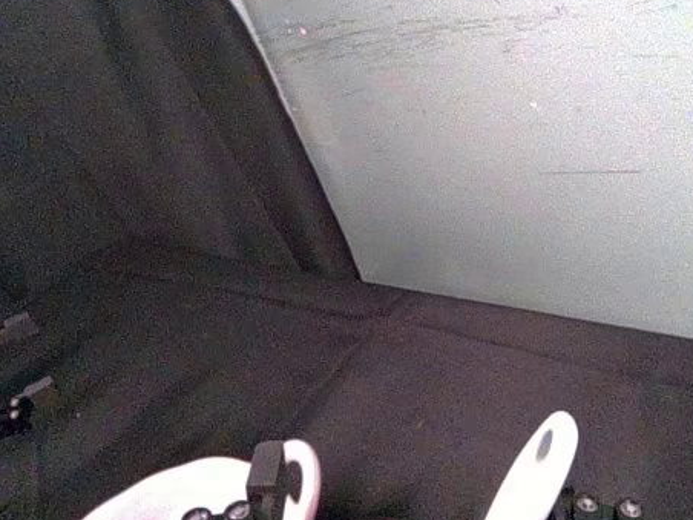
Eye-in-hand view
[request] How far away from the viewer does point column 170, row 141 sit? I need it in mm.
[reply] around 933mm
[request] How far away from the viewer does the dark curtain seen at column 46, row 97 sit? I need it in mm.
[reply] around 843mm
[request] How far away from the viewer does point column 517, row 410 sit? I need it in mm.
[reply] around 386mm
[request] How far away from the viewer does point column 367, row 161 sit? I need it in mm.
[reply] around 928mm
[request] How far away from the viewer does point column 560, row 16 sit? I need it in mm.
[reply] around 609mm
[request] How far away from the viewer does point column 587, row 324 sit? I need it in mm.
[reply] around 422mm
